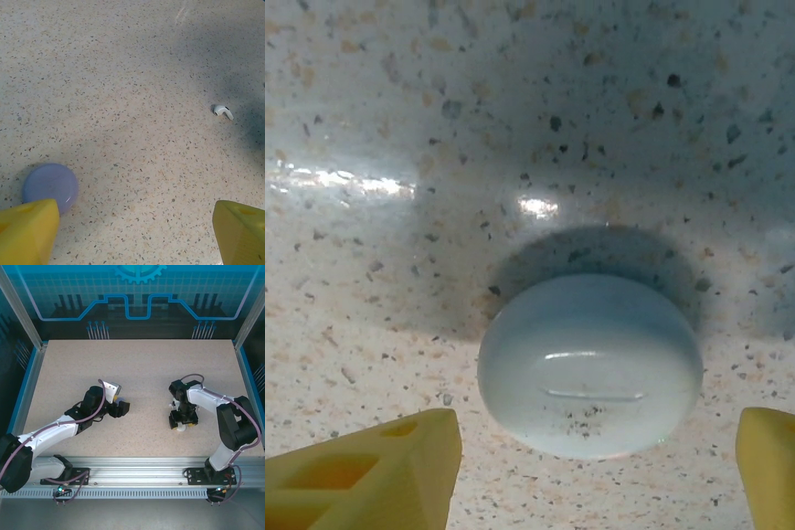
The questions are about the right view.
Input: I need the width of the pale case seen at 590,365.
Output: 1.9 inches
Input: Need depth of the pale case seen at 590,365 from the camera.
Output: 3.2 inches
